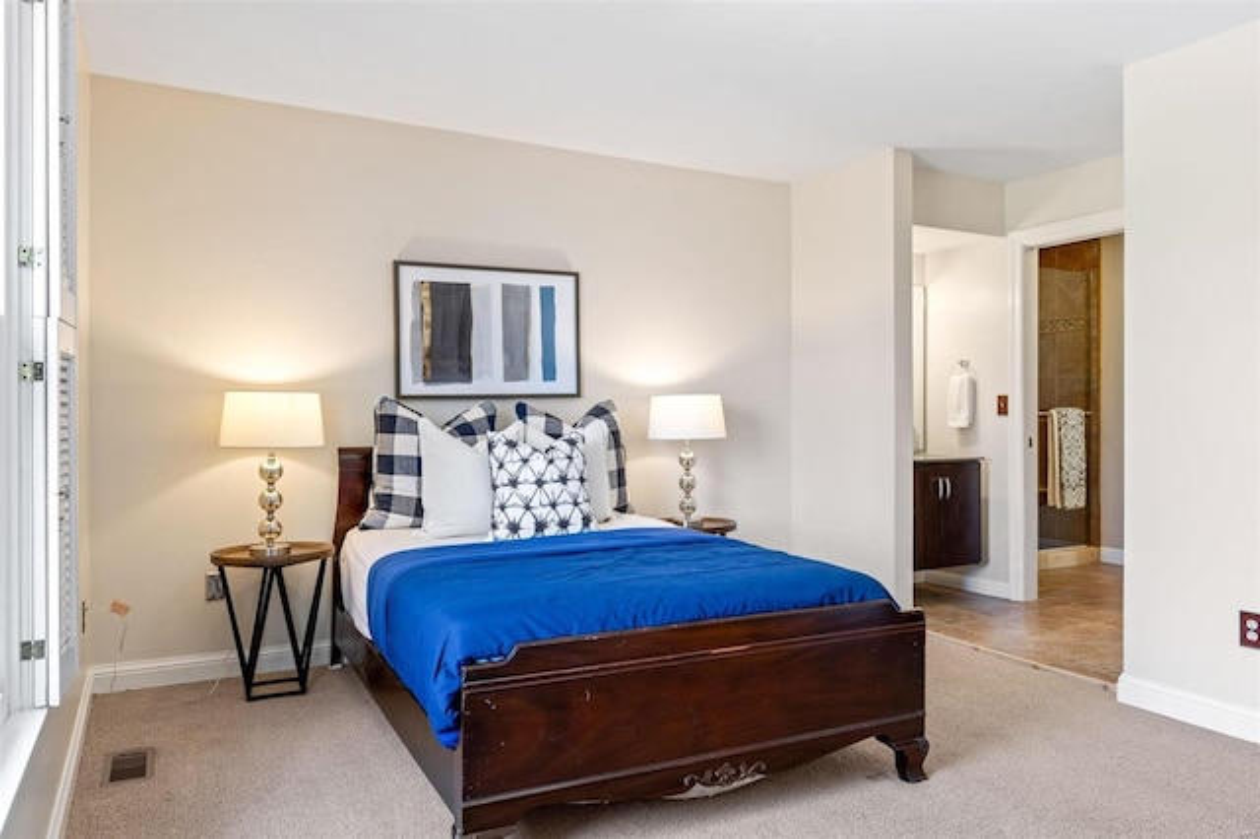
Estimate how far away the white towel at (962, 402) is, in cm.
539.1
